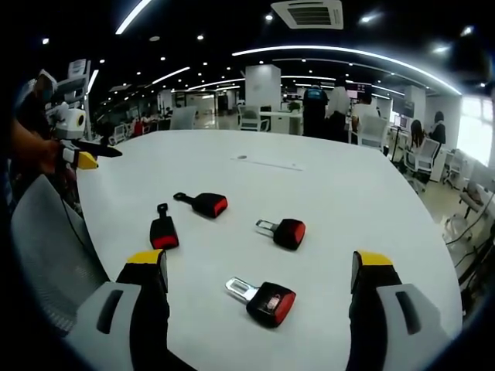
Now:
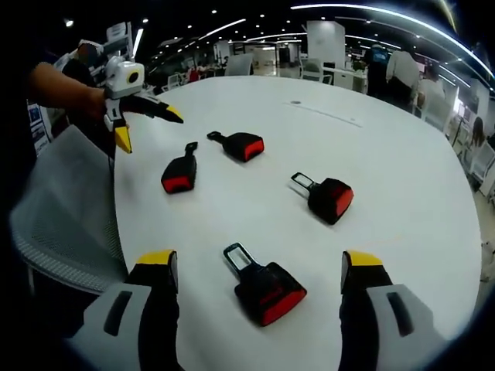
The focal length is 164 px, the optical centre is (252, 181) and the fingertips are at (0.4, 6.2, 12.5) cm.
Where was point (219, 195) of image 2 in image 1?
[202, 247]
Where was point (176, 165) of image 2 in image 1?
[158, 226]
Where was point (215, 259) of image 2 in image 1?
[220, 293]
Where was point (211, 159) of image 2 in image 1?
[184, 218]
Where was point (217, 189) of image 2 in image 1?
[199, 243]
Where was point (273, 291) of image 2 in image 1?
[274, 297]
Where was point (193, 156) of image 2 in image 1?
[170, 217]
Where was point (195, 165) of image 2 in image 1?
[173, 224]
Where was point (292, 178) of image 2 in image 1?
[257, 224]
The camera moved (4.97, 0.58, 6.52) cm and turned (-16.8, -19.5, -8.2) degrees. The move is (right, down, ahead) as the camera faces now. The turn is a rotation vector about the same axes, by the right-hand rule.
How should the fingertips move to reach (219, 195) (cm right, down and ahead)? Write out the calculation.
In image 1: (202, 247)
Lens distortion: too large to triangulate
Depth ≈ 24.2 cm
Right of the camera = (x - centre x) × depth / focal length = (219 - 252) × 24.2 / 164 = -4.9 cm
Down from the camera = (y - centre y) × depth / focal length = (195 - 181) × 24.2 / 164 = 2.1 cm
From the fingertips = (right, down, depth) - fingertips = (-4.9, 2.1, 24.2) - (0.4, 6.2, 12.5) = (-5.3, -4.1, 11.7) cm
Would closing now pinch that exact spot? no
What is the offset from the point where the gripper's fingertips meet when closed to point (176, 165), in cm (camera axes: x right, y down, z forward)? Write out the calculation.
In image 1: (158, 226)
Lens distortion: too large to triangulate
Depth ≈ 26.6 cm
Right of the camera ≈ -13.4 cm
Down from the camera ≈ -2.9 cm
From the fingertips = (right, down, depth) - fingertips = (-13.4, -2.9, 26.6) - (0.4, 6.2, 12.5) = (-13.8, -9.1, 14.1) cm
Would closing now pinch that exact spot? no
